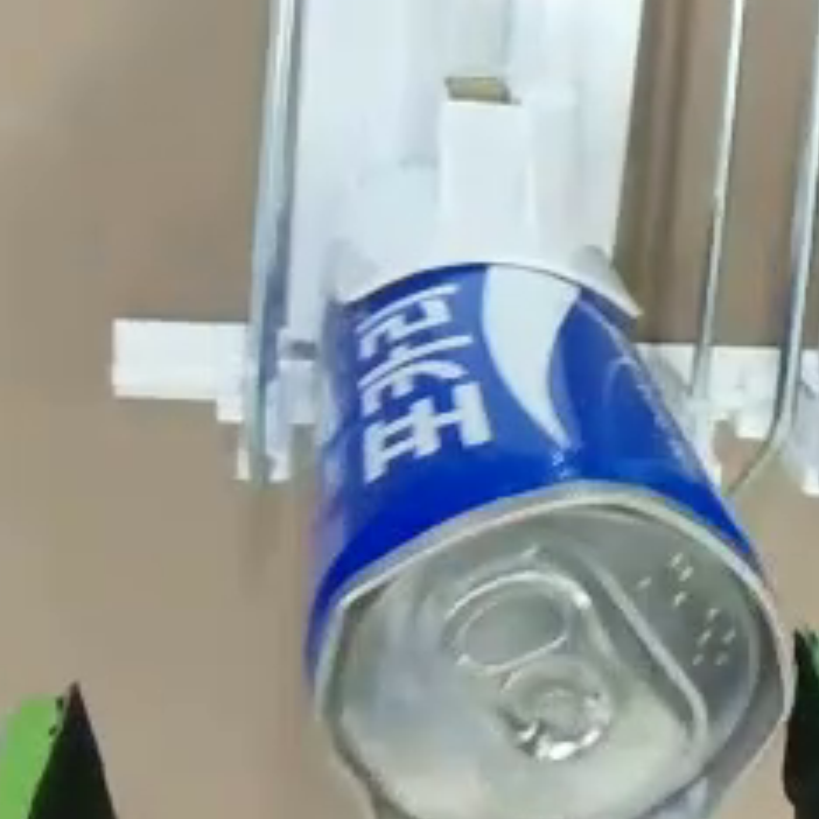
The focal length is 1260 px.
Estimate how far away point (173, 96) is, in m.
0.25
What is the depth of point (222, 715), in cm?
29.7
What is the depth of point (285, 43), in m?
0.24
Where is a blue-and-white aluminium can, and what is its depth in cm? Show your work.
Pixel: (544, 624)
Opposite edges: (310, 653), (714, 486)
Span in the image = √((714 - 310)² + (653 - 486)²) = 437 px
Physical span ≈ 4.6 cm
Distance from the camera = focal length × physical span / span in the image = 1260 × 4.6 / 437 = 13.3 cm
